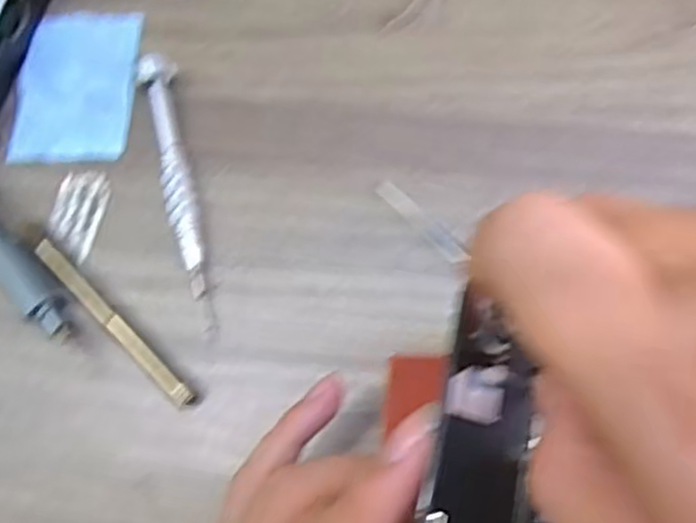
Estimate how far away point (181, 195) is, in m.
0.302
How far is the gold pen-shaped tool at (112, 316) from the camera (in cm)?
29.4
